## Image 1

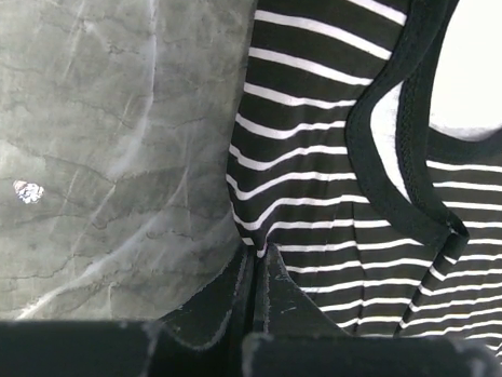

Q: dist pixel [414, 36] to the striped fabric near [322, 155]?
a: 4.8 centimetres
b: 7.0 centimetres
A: a
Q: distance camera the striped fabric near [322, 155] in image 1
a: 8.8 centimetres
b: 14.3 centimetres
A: b
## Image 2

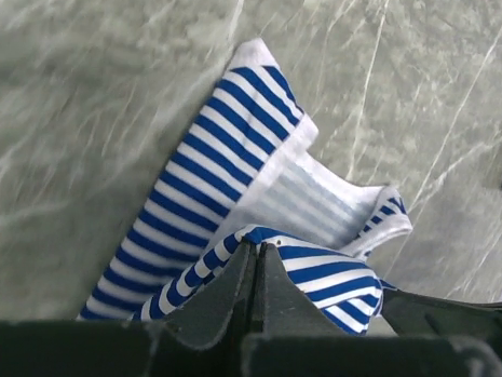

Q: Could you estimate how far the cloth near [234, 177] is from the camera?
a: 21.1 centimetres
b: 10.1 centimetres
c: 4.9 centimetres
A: a
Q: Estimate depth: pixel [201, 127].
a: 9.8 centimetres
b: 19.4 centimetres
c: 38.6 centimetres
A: b
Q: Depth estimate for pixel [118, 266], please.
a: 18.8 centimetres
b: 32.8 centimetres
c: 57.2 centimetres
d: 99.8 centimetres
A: a
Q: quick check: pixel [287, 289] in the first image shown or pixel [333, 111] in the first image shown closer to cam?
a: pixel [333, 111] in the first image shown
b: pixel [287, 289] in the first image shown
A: b
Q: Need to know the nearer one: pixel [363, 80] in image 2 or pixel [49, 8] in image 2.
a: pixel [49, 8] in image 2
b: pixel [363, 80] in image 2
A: a
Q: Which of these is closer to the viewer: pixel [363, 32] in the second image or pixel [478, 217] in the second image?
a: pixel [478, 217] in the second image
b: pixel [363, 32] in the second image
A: b
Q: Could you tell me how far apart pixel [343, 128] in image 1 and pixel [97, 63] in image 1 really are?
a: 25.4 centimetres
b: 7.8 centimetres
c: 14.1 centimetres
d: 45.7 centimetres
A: b
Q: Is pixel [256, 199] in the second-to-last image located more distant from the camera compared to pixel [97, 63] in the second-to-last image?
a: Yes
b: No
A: a
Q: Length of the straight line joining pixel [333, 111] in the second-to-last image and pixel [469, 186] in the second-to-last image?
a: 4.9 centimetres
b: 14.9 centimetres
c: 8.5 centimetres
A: c
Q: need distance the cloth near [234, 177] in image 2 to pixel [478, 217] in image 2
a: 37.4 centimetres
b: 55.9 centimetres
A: a
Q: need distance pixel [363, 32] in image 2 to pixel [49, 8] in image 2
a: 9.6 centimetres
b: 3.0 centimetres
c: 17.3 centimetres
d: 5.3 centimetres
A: c
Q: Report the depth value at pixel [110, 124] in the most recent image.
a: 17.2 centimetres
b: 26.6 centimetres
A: a
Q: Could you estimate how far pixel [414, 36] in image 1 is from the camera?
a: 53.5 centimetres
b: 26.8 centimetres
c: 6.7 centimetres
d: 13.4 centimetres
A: d
